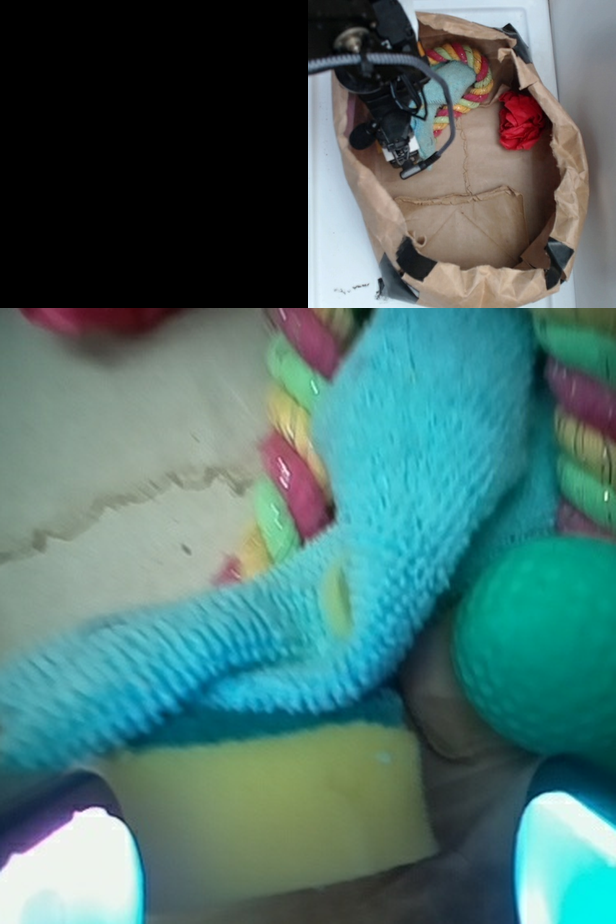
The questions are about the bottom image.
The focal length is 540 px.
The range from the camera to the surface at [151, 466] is 5.2 in.
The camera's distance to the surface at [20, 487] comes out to 5.2 in.
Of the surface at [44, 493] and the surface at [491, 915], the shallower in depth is the surface at [491, 915].
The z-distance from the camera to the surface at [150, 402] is 5.2 in.
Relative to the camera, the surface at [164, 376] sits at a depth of 5.2 in.
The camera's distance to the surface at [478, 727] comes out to 4.5 in.
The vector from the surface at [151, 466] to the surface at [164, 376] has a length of 0.9 in.
